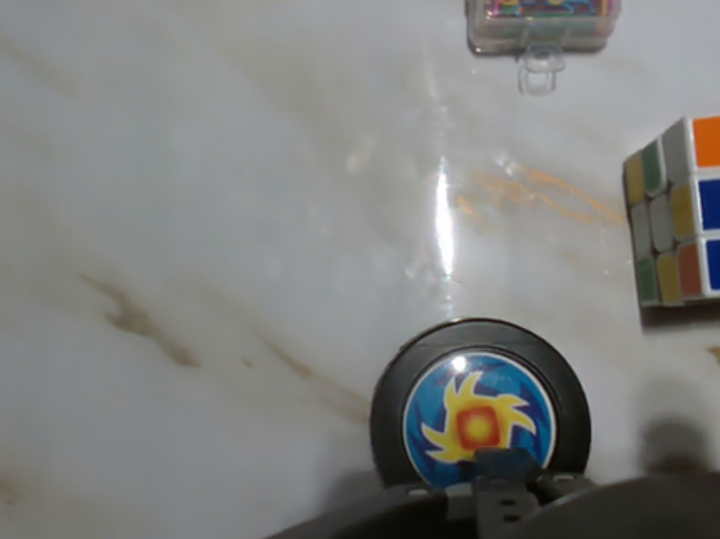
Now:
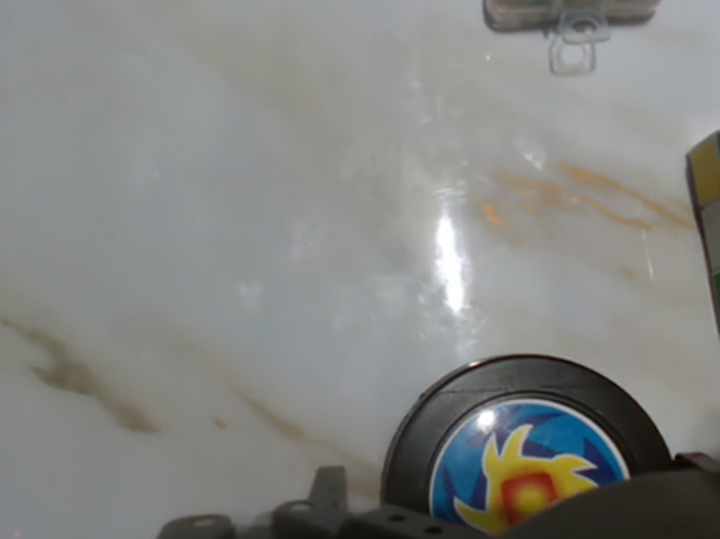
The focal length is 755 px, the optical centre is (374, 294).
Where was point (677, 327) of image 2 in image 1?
[607, 300]
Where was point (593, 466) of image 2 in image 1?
[526, 403]
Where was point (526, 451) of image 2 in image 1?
[477, 390]
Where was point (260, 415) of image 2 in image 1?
[278, 357]
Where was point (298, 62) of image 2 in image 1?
[316, 76]
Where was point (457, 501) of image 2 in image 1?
[424, 425]
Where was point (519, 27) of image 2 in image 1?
[496, 52]
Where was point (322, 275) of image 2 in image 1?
[329, 249]
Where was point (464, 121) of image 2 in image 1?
[447, 129]
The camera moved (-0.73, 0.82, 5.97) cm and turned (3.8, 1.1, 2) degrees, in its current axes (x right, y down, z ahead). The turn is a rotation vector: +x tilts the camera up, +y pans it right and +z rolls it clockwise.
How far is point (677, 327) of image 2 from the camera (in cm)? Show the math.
In image 1: (607, 300)
Lens distortion: small
With the camera's turn undone = (607, 300) rotated by (-3.8, -1.1, -2) degrees = (593, 342)
Disparity in x = 593 - 677 = -84 px
Pixels from centre = 593 - 374 = 219 px
Depth = (focal length * move right - pixels from centre * move ahead) / disparity = (755 * (-0.73) - 219 * 5.97) / (-84) = (-551.15 - 1307.43) / (-84) = -1858.58 / (-84) = 22.1 cm
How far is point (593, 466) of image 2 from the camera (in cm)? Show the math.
In image 1: (526, 403)
Lens distortion: small
With the camera's turn undone = (526, 403) rotated by (-3.8, -1.1, -2) degrees = (517, 449)
Disparity in x = 517 - 593 = -76 px
Pixels from centre = 517 - 374 = 143 px
Depth = (focal length * move right - pixels from centre * move ahead) / disparity = (755 * (-0.73) - 143 * 5.97) / (-76) = (-551.15 - 853.71) / (-76) = -1404.86 / (-76) = 18.5 cm
